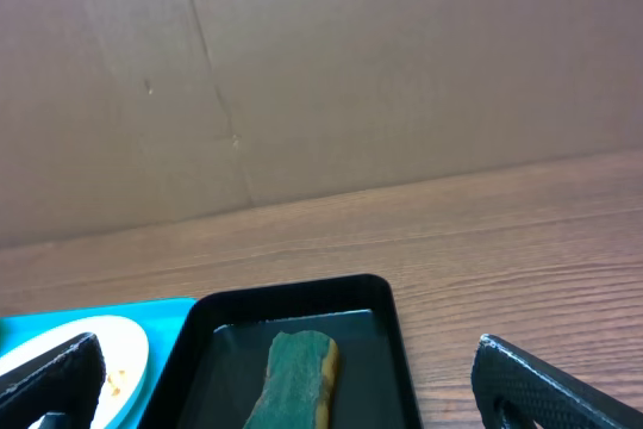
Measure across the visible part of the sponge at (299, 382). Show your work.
Real size: about 4.9 cm
Opposite edges: (266, 377), (332, 387)
Size in pixels = sqrt((332 - 266)^2 + (387 - 377)^2) = 67 px
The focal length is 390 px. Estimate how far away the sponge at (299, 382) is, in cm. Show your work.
Depth = focal length * real size / size in pixels = 390 * 4.9 / 67 = 28.5 cm
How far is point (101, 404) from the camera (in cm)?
33.0
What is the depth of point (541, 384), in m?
0.070
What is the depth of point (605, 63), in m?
0.506
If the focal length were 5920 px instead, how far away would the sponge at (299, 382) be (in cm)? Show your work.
Depth = focal length * real size / size in pixels = 5920 * 4.9 / 67 = 433.0 cm
